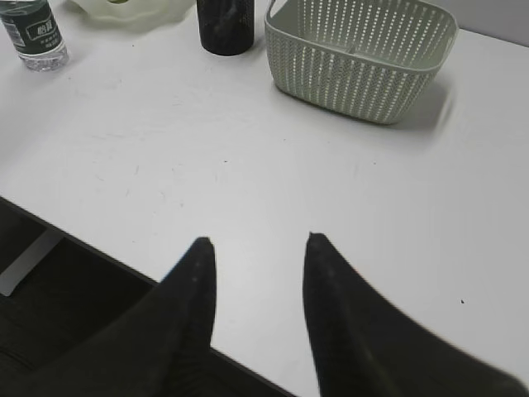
Q: fingertip offset to the basket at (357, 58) in gripper frame?
[A] left: 4 in / up: 1 in / forward: 13 in [B] right: 4 in / up: 1 in / forward: 13 in
B
